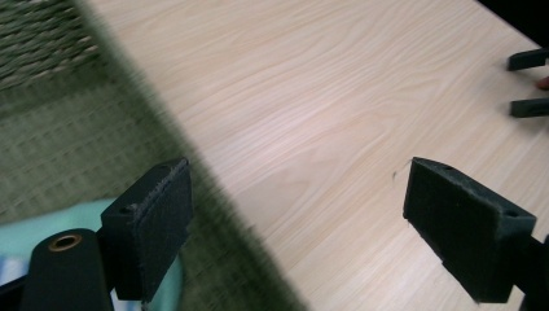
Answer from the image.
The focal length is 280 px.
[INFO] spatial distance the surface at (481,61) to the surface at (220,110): 37.4cm
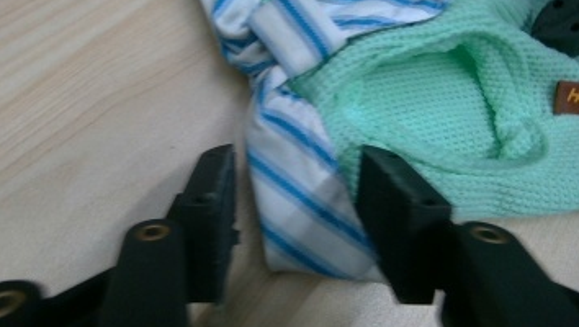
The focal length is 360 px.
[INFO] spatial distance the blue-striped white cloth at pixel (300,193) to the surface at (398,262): 3.6cm
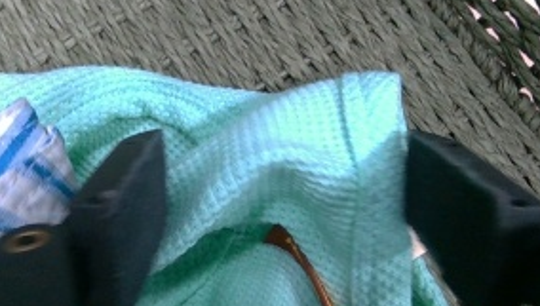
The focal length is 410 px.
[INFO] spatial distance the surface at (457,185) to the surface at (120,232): 6.2cm
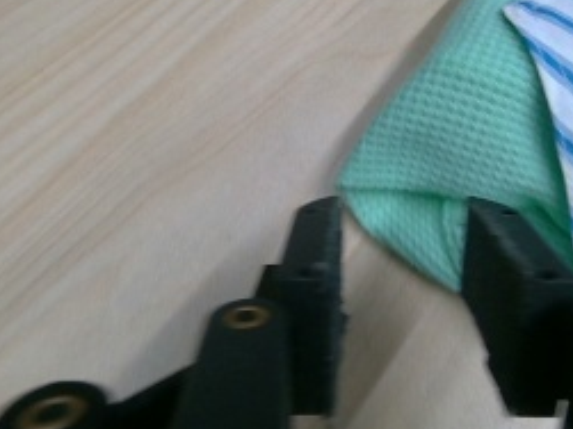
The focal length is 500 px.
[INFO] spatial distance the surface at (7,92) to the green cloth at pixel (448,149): 12.8cm
